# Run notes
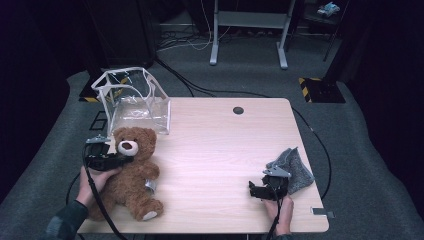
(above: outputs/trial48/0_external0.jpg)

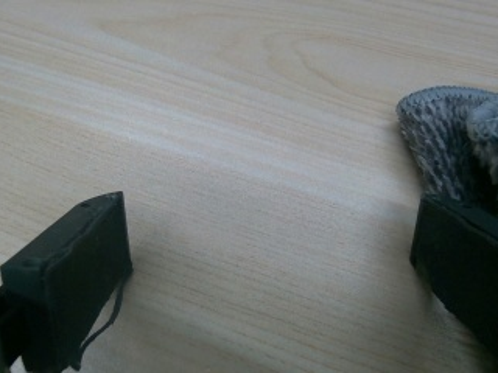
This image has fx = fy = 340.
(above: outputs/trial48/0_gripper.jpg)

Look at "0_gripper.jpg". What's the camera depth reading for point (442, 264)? The camera is 3.1 inches from point (442, 264).
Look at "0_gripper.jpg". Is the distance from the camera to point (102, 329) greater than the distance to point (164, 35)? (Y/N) N
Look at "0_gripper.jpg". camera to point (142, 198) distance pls 4.4 inches, roughly.
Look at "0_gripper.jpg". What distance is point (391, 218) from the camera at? 4.3 inches or so.
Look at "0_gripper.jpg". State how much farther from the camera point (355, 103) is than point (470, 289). About 2.4 inches.
